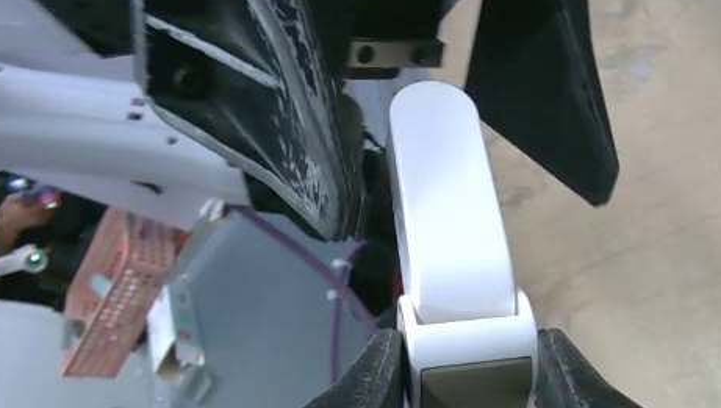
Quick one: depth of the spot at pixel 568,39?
7.2 in from the camera.
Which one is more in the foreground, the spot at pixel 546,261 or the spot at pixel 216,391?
The spot at pixel 546,261, I think.
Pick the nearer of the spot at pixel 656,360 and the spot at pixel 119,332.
The spot at pixel 656,360, it seems.
